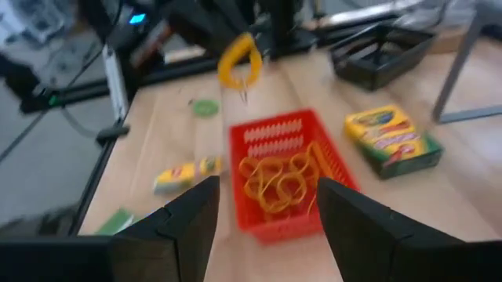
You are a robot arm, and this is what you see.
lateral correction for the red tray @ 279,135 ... Right
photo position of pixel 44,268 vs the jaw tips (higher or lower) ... Lower
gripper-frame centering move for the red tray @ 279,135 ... 3.2 centimetres to the right, then 5.8 centimetres down
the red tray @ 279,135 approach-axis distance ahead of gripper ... 23.2 centimetres
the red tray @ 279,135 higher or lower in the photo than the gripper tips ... Higher
